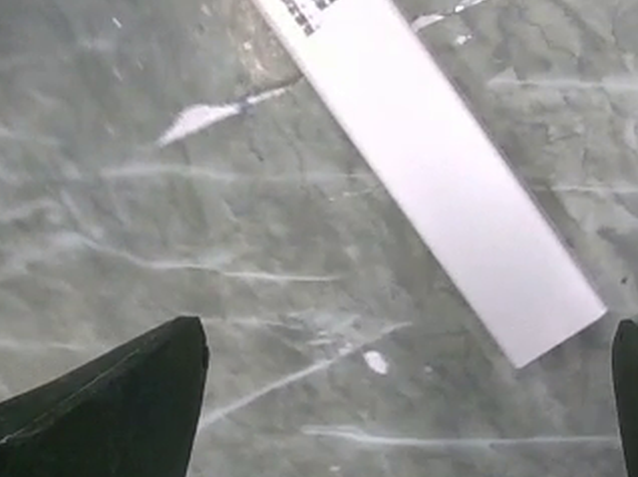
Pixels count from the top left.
Can you tell how far the surface at (17, 149) is from the camera? Tell me briefly.
It's about 0.247 meters away.
In the actual world, the surface at (317, 103) is how far from the surface at (374, 409)? Tell me briefly.
Somewhere around 0.093 meters.
Tell me the distance from the camera to the surface at (57, 257). Tell me briefly.
Maybe 0.252 meters.
What's the camera depth reading for the surface at (632, 387)? Tell me briefly.
I'd estimate 0.127 meters.
How far does the surface at (317, 103) lie from the point of view of this shot? Tell me briefly.
The camera is 0.224 meters from the surface at (317, 103).
Distance of the surface at (159, 231) from the lens? Tell me briefly.
Roughly 0.243 meters.
Does the camera see the surface at (374, 409) at a greater distance than the surface at (634, 145)?
Yes.
Give the 3D distance separating the surface at (17, 149) and the surface at (57, 257). Tell me briefly.
About 0.034 meters apart.
